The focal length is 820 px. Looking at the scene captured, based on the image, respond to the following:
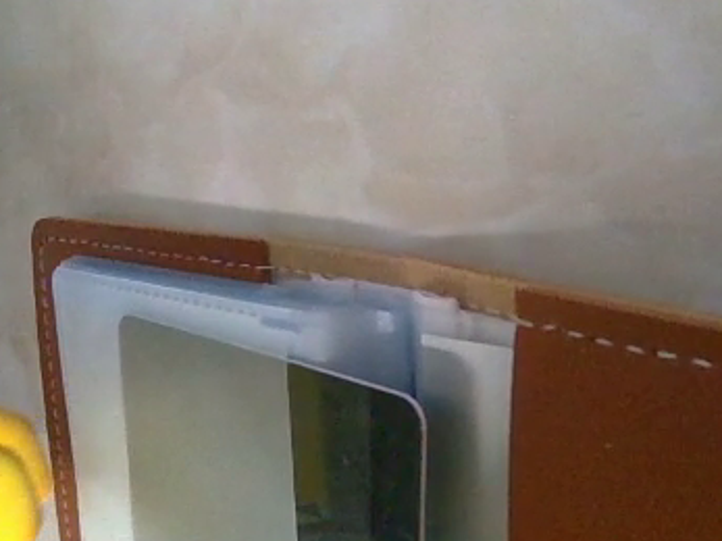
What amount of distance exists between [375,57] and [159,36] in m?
0.042

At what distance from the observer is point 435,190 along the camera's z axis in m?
0.092

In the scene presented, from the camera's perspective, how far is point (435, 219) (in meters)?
0.092

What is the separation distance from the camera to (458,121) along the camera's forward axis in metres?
0.088

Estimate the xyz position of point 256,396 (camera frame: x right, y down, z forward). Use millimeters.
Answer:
(-13, 16, 104)

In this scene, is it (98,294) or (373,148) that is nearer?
(373,148)

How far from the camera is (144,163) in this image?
130mm

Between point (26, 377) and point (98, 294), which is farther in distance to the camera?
point (26, 377)

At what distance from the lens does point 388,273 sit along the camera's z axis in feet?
0.308

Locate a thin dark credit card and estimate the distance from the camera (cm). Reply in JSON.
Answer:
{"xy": [356, 485], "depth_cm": 9.3}

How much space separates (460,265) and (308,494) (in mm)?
34

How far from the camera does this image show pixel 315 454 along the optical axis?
9.8 centimetres

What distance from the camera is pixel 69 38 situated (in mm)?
139

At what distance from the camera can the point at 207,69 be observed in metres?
0.116

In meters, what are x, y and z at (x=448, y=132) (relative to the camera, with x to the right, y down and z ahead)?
(0.009, -0.015, 0.089)

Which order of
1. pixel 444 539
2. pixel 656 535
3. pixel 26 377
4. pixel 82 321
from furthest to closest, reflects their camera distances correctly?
pixel 26 377 → pixel 82 321 → pixel 444 539 → pixel 656 535

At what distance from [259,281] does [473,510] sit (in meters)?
0.042
